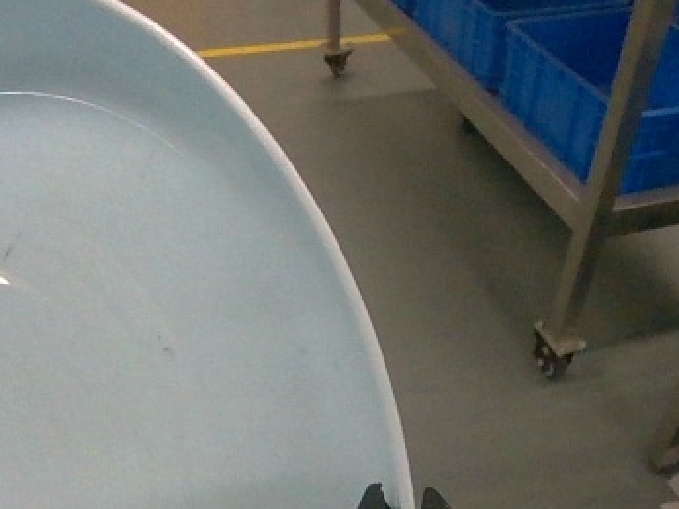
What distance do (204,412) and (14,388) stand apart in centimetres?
3.8

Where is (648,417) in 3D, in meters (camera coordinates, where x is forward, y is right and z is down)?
(1.486, 0.590, 0.314)

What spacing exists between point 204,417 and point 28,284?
0.138 ft

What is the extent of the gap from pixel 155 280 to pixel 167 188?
0.01 meters

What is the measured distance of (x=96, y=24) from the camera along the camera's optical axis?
0.387ft

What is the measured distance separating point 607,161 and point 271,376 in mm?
1254

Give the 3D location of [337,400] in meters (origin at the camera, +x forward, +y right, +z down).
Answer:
(0.095, 0.000, 0.018)

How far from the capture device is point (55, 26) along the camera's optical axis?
0.12m

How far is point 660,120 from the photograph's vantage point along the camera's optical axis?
4.259ft

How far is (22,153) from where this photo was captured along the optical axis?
136 millimetres

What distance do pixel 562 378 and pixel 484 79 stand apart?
664mm

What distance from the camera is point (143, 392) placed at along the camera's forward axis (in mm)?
123

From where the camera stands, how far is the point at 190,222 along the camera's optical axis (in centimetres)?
12.2

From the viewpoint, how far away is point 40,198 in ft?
0.44

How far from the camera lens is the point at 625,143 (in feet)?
4.15

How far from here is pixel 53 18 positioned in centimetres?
12.3

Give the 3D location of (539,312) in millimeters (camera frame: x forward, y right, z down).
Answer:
(1731, 436, 130)
